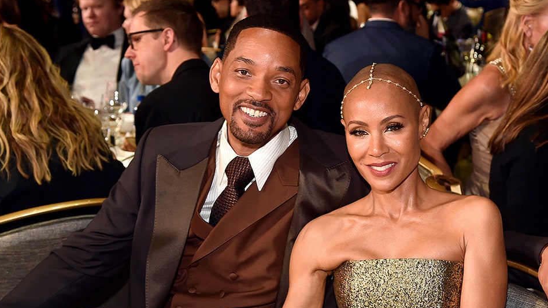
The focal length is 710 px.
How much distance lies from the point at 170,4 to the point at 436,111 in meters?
2.31

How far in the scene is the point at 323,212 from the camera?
2.05 metres

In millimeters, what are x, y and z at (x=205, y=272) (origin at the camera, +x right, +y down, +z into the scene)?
(-202, 350, 2115)

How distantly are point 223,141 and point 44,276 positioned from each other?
657 millimetres

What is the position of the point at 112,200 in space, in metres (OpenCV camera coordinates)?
(-0.49, 0.14, 2.19)

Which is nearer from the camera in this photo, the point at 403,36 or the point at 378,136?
the point at 378,136

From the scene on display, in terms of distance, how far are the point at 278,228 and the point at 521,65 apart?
182cm

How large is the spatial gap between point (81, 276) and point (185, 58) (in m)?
2.06

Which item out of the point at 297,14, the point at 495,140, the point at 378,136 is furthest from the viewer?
the point at 297,14

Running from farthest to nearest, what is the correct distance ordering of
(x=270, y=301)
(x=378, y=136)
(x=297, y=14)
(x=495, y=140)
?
(x=297, y=14)
(x=495, y=140)
(x=270, y=301)
(x=378, y=136)

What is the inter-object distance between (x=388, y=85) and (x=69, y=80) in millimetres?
4288

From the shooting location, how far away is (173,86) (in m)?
3.57

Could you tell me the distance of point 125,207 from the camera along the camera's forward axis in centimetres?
216

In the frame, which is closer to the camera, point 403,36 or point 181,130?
point 181,130

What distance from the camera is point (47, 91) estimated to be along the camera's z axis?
2.80 meters

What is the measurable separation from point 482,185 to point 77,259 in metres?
2.06

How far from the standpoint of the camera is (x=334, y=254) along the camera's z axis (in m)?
1.83

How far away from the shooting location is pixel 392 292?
5.81 feet

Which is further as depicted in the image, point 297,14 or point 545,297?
point 297,14

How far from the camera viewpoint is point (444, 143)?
11.1 feet

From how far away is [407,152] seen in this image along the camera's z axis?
175 cm

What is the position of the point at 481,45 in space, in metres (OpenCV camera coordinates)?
(1.73, -0.90, 5.88)

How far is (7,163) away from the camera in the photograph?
261 cm
